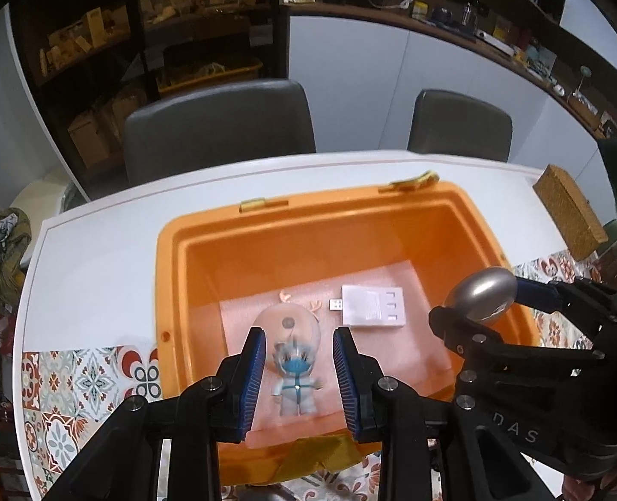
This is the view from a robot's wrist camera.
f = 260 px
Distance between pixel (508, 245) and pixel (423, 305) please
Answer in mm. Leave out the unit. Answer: 269
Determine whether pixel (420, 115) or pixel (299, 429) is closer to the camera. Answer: pixel (299, 429)
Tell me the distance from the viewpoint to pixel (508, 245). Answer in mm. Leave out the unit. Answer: 402
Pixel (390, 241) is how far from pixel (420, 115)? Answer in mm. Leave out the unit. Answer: 358
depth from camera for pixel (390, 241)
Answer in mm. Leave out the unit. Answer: 283
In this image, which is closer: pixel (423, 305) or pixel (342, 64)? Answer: pixel (423, 305)
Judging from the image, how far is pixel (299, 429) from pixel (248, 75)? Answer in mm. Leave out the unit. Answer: 957
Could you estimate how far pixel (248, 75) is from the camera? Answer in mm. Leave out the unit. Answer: 740
